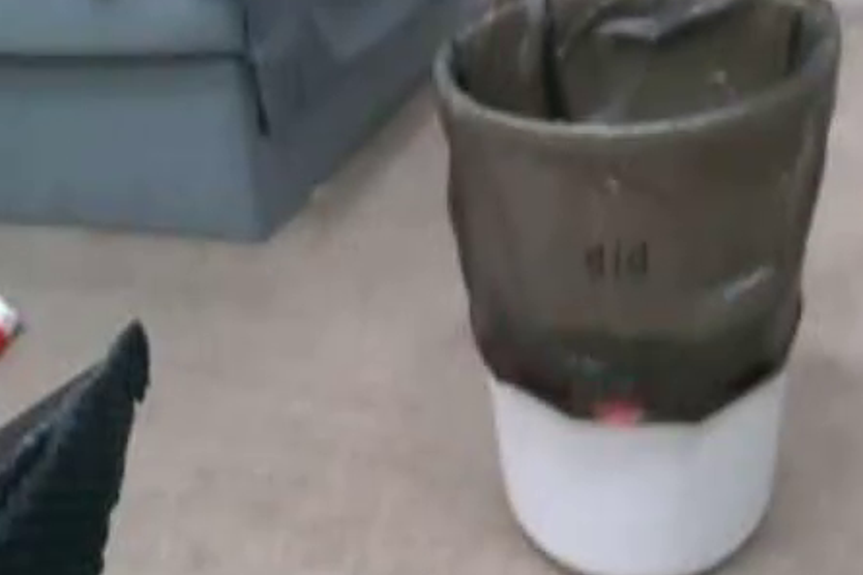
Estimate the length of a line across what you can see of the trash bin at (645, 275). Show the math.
Physical size ≈ 21.3 cm
Opposite edges: (461, 259), (800, 290)
Size in pixels = √((800 - 461)² + (290 - 259)²) = 340 px
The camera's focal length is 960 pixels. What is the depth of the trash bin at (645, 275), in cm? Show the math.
Distance from the camera = focal length × physical size / size in pixels = 960 × 21.3 / 340 = 60.1 cm
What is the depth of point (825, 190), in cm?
105.2
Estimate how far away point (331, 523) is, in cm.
73.6
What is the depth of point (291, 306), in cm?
99.9
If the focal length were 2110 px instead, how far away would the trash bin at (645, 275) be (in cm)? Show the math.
Distance from the camera = focal length × physical size / size in pixels = 2110 × 21.3 / 340 = 132.2 cm
